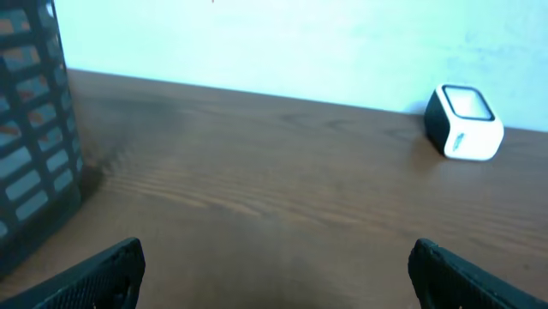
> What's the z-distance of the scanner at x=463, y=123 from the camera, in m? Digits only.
0.420
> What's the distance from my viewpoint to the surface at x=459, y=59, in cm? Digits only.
51.5
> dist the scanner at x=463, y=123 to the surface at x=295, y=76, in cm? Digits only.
30.9
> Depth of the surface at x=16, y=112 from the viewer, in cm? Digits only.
20.3
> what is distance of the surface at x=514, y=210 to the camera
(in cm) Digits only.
36.1
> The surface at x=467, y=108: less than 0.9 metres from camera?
yes
